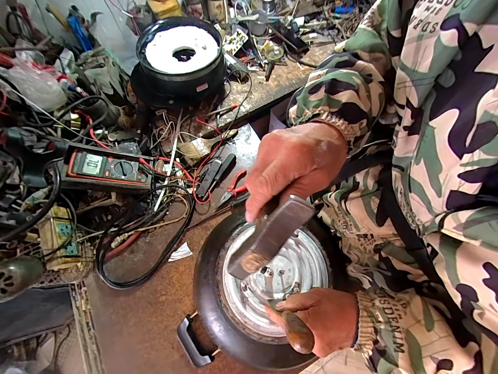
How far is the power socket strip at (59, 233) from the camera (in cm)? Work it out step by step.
Edge pixels: (53, 206), (69, 267)
Actual size ≈ 13.7 cm
Size in pixels = √((69 - 53)² + (267 - 206)²) = 63 px
Focal length ≈ 210 px
Depth = focal length × actual size / size in pixels = 210 × 13.7 / 63 = 45.7 cm
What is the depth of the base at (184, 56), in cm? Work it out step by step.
Edge pixels: (132, 71), (226, 71)
Actual size ≈ 30.9 cm
Size in pixels = 226 - 132 = 94 px
Depth = focal length × actual size / size in pixels = 210 × 30.9 / 94 = 69.0 cm
